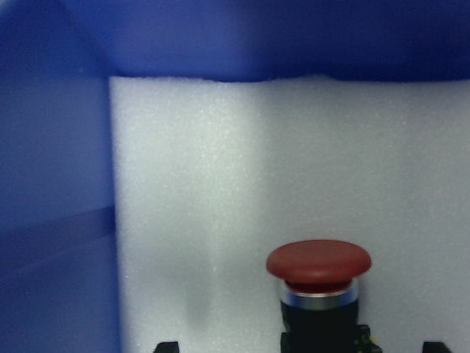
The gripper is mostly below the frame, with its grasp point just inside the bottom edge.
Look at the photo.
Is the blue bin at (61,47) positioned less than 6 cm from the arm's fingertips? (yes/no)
no
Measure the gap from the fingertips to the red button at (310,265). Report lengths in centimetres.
approximately 3.9 cm
